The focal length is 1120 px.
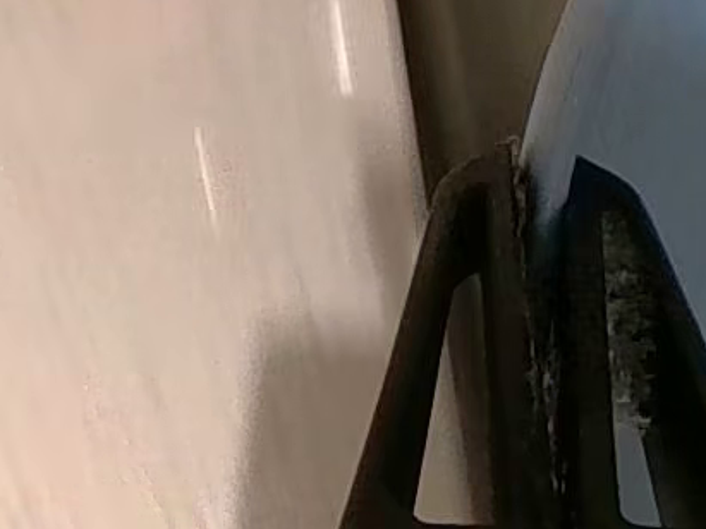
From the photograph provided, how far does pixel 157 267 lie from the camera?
287 mm

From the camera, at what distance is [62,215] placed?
0.285 m

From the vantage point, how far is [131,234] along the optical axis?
0.938ft

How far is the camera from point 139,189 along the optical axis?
0.286 m

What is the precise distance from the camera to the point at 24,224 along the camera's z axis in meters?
0.285

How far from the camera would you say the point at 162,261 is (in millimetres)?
287
